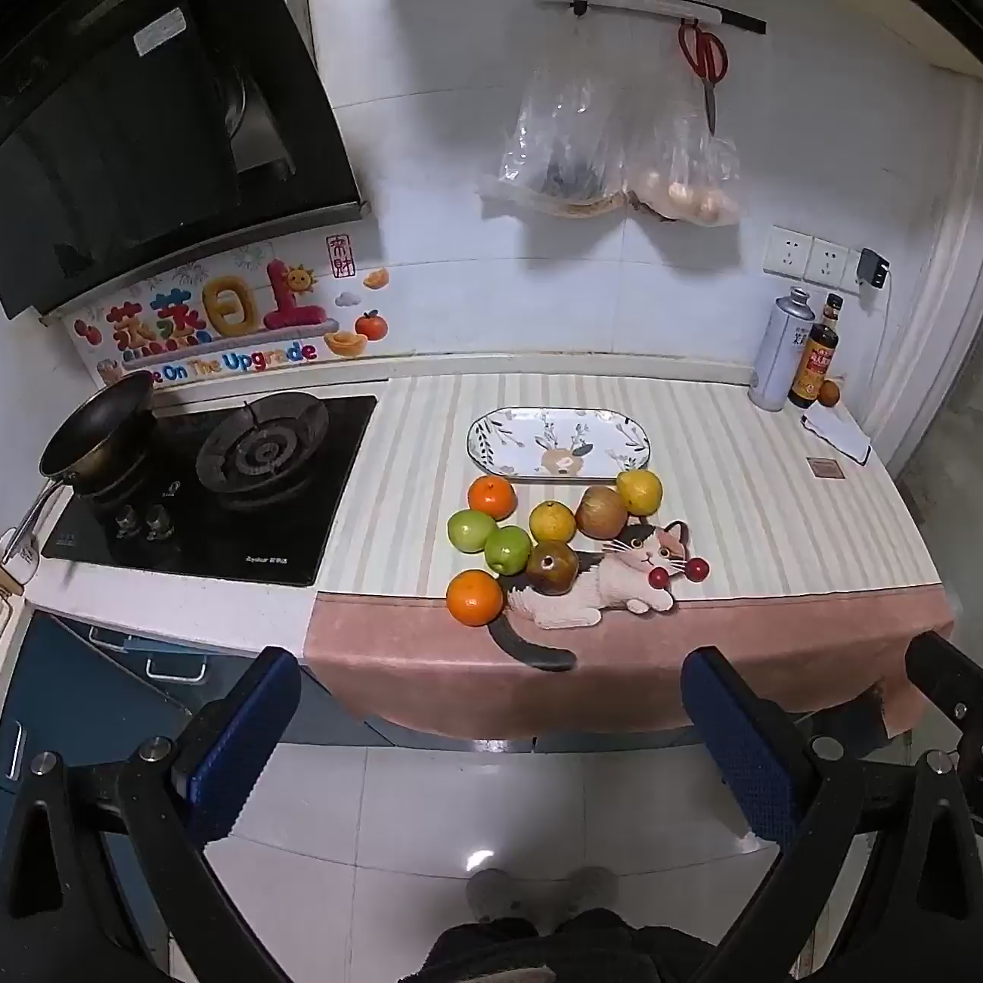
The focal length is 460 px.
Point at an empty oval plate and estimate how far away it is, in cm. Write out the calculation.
Location: (559, 443)
Endpoints: (466, 443), (652, 446)
Size in the image = sqrt((652 - 466)**2 + (446 - 443)**2) = 186 px
True size ~ 28.6 cm
Depth = focal length * true size / size in the image = 460 * 28.6 / 186 = 70.7 cm
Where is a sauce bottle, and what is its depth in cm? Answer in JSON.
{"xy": [817, 355], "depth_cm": 68.2}
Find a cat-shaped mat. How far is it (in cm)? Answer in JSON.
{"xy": [606, 578], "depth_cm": 56.7}
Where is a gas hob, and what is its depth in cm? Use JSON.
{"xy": [221, 484], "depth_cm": 66.3}
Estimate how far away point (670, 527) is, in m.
0.610
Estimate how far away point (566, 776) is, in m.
1.072
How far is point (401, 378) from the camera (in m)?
0.868
